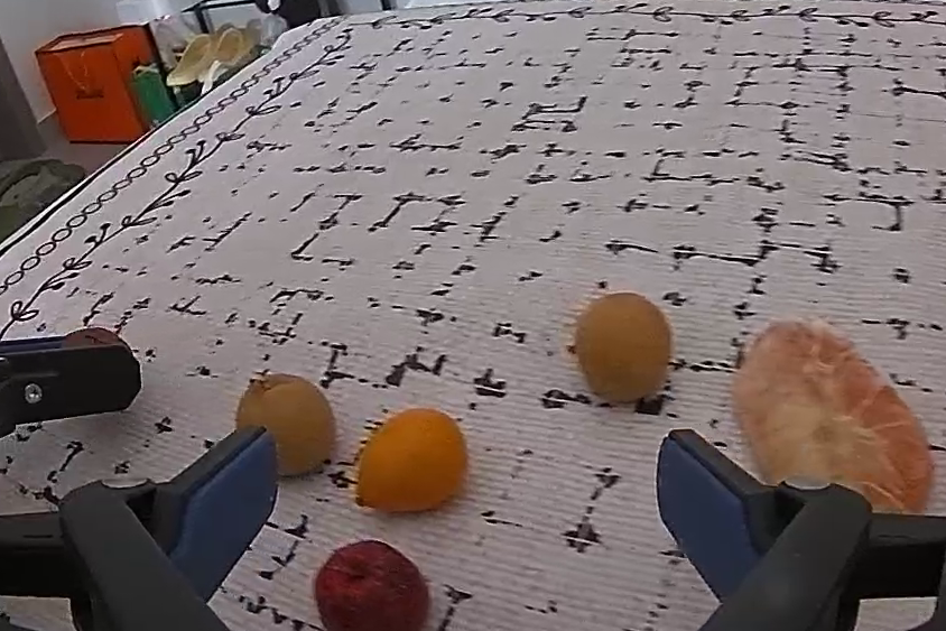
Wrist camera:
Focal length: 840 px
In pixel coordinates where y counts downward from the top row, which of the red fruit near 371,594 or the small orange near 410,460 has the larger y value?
the red fruit
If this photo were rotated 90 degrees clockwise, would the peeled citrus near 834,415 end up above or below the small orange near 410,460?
below
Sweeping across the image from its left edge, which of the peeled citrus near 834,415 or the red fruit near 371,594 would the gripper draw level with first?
the red fruit
